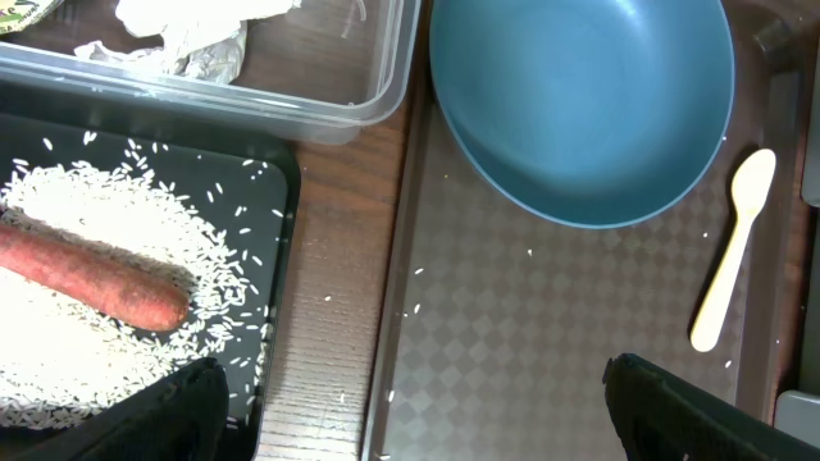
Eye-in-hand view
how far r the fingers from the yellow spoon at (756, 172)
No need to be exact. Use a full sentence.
The gap between the jaw tips and the yellow spoon is about 35 centimeters.
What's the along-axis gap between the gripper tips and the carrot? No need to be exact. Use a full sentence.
The gripper's remaining advance to be level with the carrot is 11 centimeters.
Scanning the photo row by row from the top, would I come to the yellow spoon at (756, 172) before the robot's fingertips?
Yes.
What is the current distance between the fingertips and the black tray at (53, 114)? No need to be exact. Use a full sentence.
The black tray at (53, 114) is located 26 centimeters from the end effector's fingertips.
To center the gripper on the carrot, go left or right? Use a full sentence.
Horizontally, the carrot is offset from the gripper to the left.
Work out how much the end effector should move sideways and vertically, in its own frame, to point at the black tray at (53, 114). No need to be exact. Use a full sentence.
To line the gripper up with the black tray at (53, 114) in its own frame, it should move 20 centimeters to the left and 3 centimeters up.
